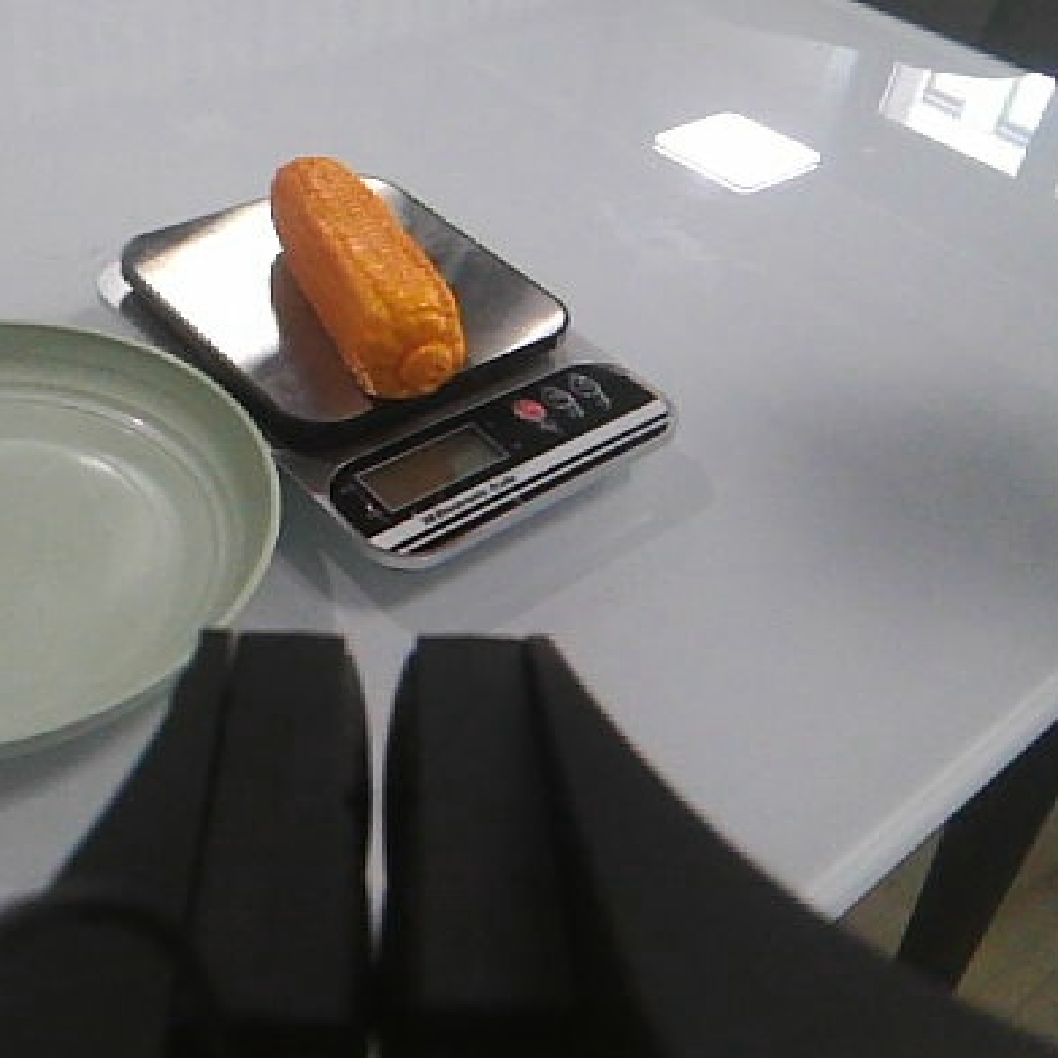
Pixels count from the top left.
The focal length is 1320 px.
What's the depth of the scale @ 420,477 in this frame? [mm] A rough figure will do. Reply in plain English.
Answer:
It's about 452 millimetres away.
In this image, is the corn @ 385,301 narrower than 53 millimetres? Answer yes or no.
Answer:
Yes.
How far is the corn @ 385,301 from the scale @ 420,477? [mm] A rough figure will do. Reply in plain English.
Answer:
It comes to 61 millimetres.
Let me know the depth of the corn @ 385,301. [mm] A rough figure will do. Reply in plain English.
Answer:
Approximately 444 millimetres.
